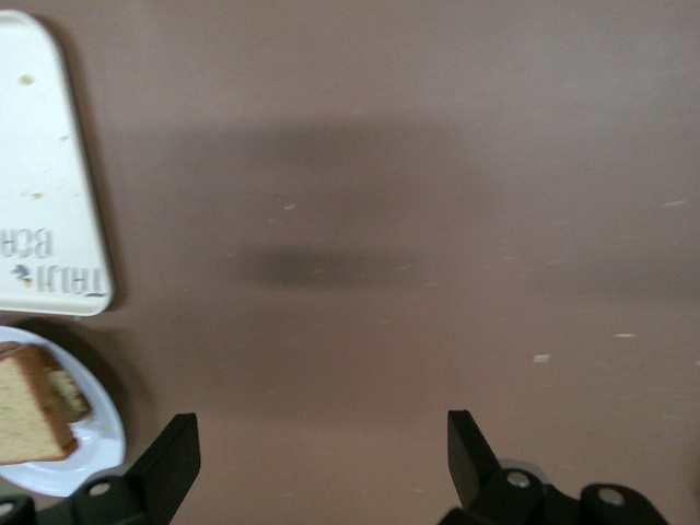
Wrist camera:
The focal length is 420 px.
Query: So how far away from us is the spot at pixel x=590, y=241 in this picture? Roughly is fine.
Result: Around 13in
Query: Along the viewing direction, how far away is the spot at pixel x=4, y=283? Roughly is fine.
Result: Around 17in
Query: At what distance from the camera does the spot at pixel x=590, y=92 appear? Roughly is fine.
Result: Around 11in
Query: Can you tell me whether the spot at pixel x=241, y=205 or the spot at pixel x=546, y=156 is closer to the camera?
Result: The spot at pixel x=546, y=156
